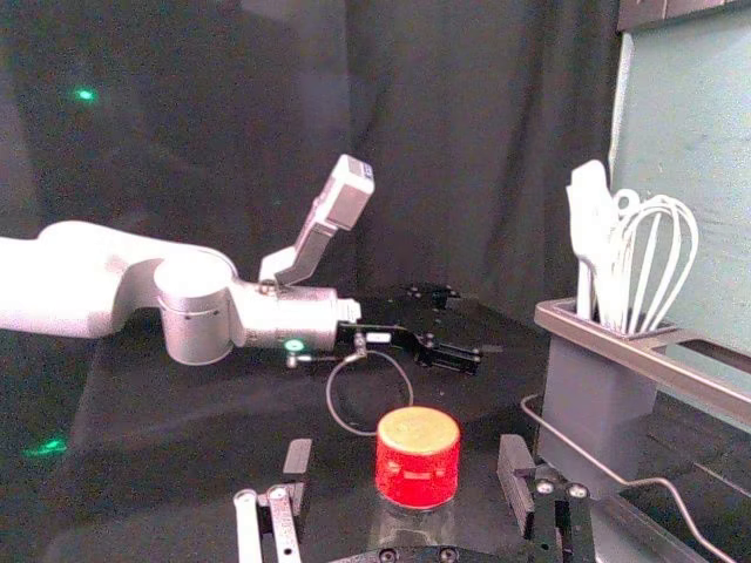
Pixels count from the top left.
Would you mind estimating how wide the red bottle cap is in cm? Answer: 2.9 centimeters
please estimate depth for the red bottle cap
Measure in cm. Answer: 15.0 centimeters
